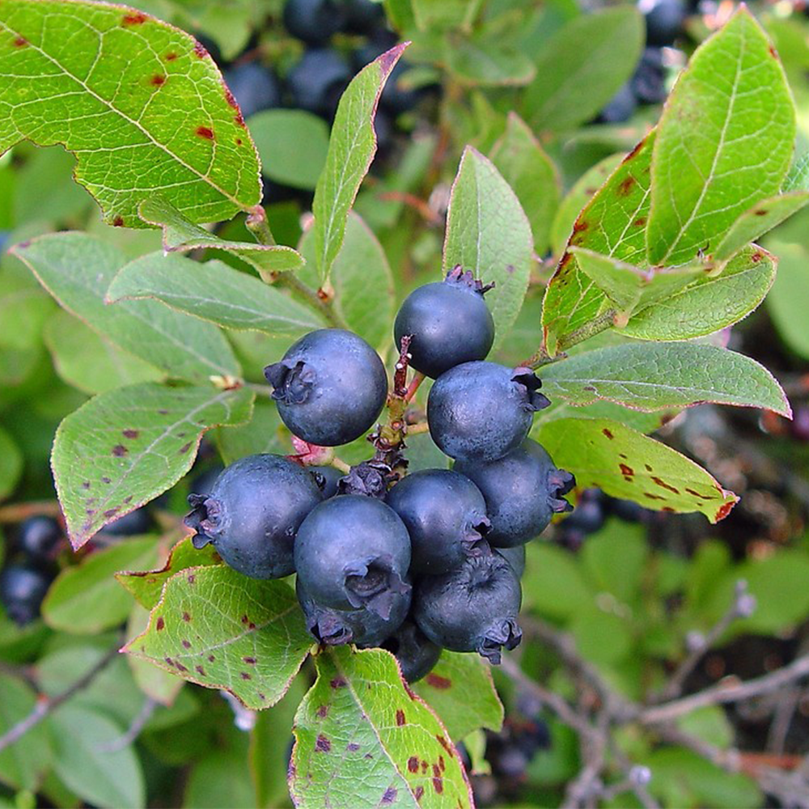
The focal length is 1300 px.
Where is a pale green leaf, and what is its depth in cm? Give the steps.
Location: (720, 141)
Edge pixels: (676, 262), (759, 27)
Size in the image = sqrt((759 - 676)^2 + (262 - 27)^2) = 249 px
Physical size ≈ 2.0 cm
Distance = focal length * physical size / size in the image = 1300 * 2.0 / 249 = 10.4 cm
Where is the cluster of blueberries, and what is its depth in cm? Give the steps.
Location: (386, 513)
Edge pixels: (337, 642), (473, 280)
Size in the image = sqrt((473 - 337)^2 + (642 - 280)^2) = 387 px
Physical size ≈ 3.5 cm
Distance = focal length * physical size / size in the image = 1300 * 3.5 / 387 = 11.8 cm
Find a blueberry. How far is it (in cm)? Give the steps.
Location: (255, 514)
Edge pixels: (218, 552), (302, 468)
Size in the image = sqrt((302 - 218)^2 + (552 - 468)^2) = 119 px
Physical size ≈ 1.1 cm
Distance = focal length * physical size / size in the image = 1300 * 1.1 / 119 = 12.0 cm
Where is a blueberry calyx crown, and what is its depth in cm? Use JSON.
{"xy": [202, 518], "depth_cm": 11.7}
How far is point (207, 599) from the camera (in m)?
0.118
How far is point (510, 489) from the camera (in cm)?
11.8
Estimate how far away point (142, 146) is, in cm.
11.8
